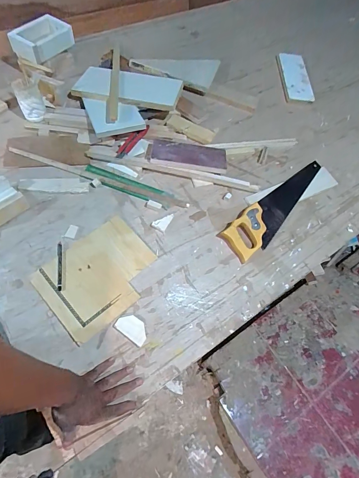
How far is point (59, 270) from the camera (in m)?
0.651
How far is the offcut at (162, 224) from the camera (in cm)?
73.4
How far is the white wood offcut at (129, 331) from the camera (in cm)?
60.9
